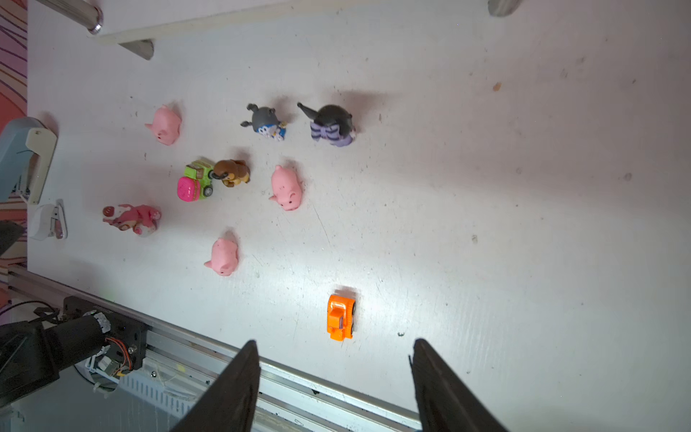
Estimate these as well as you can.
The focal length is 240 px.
What's the distance from my viewpoint to the pink bear at 126,216? Reply in plain English.
334 millimeters from the camera.
What is the depth gap between the gripper fingertips and the pink pig at 284,179, along the approach direction only? Reply in plain English.
Roughly 206 millimeters ahead of the tips.
How far ahead, along the approach direction, is the orange car from the gripper fingers? Reply in plain English.
The orange car is 138 millimeters ahead.
